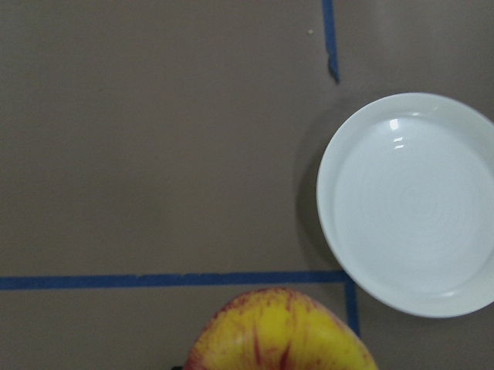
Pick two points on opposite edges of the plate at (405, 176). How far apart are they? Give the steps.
Actual size ≈ 17.7 cm
Opposite edges: (405, 93), (405, 311)
Size in pixels = 311 − 93 = 218 px
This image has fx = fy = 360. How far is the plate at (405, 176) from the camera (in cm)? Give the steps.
Depth = focal length × actual size / size in pixels = 360 × 17.7 / 218 = 29.2 cm
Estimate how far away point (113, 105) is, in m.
0.302
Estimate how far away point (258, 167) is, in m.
0.303
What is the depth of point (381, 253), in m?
0.294
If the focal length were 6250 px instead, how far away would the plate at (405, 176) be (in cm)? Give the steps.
Depth = focal length × actual size / size in pixels = 6250 × 17.7 / 218 = 507.5 cm
